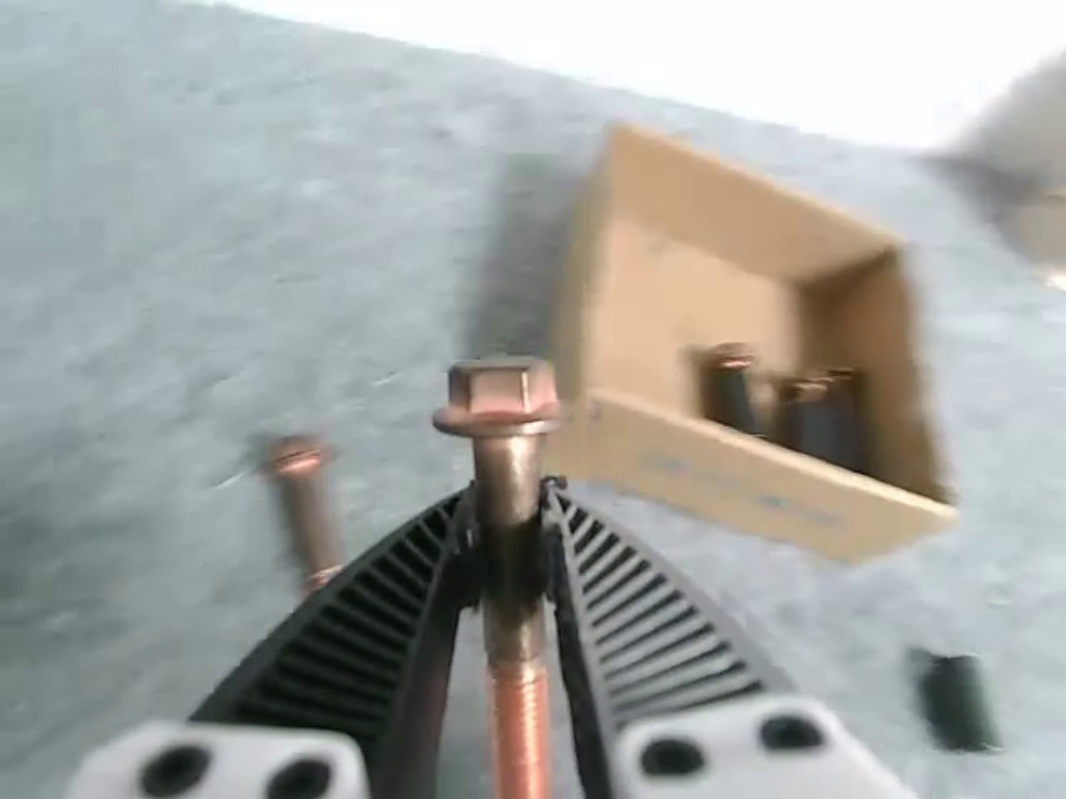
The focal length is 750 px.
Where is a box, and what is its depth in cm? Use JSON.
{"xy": [697, 253], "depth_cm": 38.0}
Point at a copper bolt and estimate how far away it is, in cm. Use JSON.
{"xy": [502, 398], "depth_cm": 10.7}
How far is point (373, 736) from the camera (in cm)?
7.8
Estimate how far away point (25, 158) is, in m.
0.28
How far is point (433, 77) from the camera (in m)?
0.39
